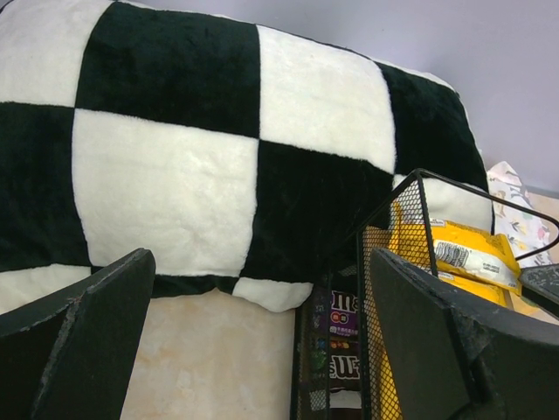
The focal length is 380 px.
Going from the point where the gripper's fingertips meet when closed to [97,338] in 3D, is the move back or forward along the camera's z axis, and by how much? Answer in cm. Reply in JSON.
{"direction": "back", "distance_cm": 5.4}

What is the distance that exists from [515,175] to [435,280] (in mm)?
729

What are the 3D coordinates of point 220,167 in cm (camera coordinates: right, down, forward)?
(-5.1, -3.6, 32.0)

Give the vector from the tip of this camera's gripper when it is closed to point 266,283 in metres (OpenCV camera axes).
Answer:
(-0.007, 0.057, 0.246)

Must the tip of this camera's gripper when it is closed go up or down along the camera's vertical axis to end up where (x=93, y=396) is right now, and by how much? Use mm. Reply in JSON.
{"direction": "down", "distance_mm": 28}

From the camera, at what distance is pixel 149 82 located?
31.0 cm

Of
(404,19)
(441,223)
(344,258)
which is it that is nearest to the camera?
(441,223)

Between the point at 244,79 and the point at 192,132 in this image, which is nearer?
the point at 192,132

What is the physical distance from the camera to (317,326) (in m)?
0.377

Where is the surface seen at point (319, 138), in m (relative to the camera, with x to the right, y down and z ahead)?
(0.037, -0.067, 0.358)

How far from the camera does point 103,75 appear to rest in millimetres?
302

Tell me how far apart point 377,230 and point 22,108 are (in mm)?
302

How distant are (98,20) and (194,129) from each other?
0.458ft

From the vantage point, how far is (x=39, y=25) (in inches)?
12.54

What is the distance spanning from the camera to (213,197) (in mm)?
321

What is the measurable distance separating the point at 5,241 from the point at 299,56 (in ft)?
1.042

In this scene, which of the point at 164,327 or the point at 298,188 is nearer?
the point at 298,188

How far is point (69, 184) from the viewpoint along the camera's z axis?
287 mm

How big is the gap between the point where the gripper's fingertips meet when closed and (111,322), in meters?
0.061

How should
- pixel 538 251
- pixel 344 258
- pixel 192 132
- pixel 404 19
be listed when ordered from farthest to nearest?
pixel 538 251
pixel 404 19
pixel 344 258
pixel 192 132

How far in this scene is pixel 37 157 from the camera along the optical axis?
0.280 m

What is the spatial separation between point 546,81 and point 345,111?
0.434 meters

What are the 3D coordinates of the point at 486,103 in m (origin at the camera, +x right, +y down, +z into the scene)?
(0.343, -0.176, 0.639)

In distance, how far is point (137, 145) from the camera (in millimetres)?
298

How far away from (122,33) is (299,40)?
182mm

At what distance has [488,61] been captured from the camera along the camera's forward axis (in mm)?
575
